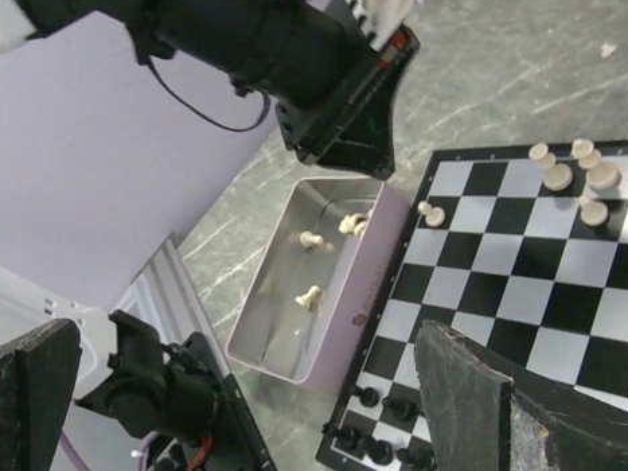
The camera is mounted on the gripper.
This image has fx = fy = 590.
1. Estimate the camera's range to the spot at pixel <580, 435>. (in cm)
7.4
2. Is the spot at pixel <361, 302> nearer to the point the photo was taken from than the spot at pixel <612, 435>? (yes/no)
no
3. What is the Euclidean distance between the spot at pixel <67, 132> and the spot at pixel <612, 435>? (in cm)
70.1
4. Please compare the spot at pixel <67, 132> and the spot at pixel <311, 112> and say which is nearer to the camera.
spot at pixel <311, 112>
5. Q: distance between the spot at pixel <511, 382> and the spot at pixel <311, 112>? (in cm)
28.2
